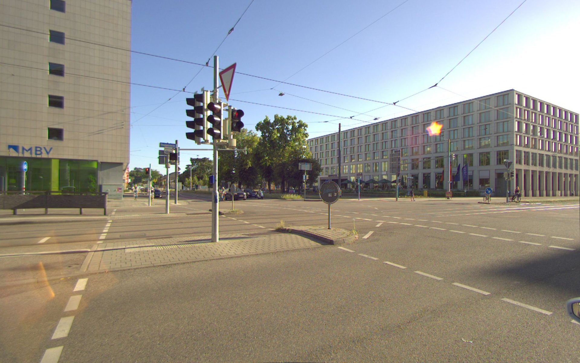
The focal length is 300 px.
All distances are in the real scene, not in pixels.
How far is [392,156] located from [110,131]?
37805mm

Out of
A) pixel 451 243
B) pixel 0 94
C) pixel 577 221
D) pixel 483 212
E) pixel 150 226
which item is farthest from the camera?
pixel 0 94

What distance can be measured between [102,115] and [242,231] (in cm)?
3322

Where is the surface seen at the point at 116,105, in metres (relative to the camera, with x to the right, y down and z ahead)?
(-20.34, -8.67, 34.34)

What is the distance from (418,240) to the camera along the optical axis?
766cm

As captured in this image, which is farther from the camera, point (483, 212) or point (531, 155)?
point (531, 155)

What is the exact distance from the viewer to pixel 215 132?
674 centimetres

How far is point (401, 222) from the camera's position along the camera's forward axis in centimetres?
1121

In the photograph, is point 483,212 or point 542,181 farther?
point 542,181

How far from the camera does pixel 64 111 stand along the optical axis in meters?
31.9

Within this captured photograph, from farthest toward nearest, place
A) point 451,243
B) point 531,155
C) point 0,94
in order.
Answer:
point 531,155, point 0,94, point 451,243

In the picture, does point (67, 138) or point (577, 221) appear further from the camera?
point (67, 138)

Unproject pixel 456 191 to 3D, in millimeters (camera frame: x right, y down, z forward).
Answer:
(34508, 1614, 62499)

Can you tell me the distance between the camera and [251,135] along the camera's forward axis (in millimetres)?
79207

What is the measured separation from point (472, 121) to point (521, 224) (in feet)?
240

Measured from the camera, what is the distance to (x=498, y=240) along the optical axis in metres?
7.91

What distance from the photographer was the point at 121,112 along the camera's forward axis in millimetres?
34620

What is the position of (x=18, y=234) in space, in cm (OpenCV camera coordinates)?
(-772, 137, 840)

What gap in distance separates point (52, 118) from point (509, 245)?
131 ft

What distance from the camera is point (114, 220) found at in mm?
11508

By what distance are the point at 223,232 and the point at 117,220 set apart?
5335 mm

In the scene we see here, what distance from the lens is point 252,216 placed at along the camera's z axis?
13.4 m

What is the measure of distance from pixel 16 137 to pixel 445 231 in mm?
39065
